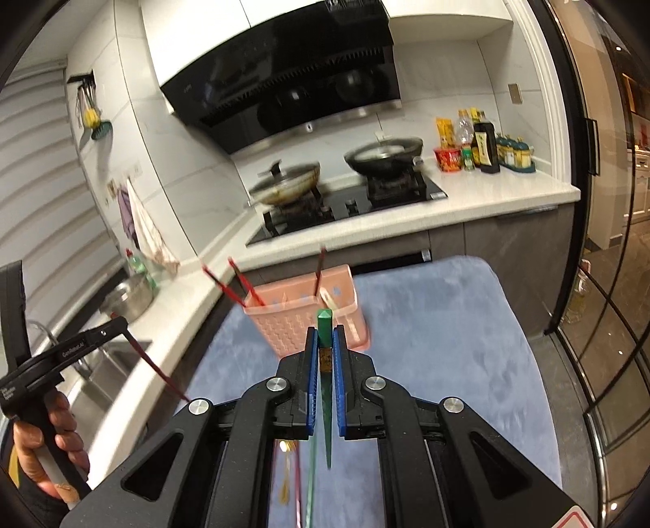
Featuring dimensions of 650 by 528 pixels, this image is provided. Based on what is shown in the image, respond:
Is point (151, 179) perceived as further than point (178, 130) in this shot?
No

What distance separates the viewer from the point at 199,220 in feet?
3.010

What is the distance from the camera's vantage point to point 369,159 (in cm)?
81.0

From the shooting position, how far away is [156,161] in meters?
0.694

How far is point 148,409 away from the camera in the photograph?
40.3cm

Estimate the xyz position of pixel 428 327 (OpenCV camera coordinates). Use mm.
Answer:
(187, 100, 428)

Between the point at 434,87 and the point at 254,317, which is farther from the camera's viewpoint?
the point at 434,87

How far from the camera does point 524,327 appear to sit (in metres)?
0.896

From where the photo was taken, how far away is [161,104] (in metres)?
0.692

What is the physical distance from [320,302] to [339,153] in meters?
0.998

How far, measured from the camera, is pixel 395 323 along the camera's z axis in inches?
18.32

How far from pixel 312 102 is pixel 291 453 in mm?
1181

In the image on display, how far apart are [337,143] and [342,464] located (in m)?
1.235

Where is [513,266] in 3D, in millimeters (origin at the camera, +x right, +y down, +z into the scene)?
(680, -22, 732)

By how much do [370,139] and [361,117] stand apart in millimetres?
123

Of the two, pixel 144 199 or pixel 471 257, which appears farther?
pixel 144 199

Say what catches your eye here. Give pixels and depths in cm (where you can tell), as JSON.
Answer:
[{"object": "basket", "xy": [293, 321], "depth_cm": 40.7}, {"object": "green chopstick", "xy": [326, 406]}]

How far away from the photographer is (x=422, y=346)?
0.400 meters
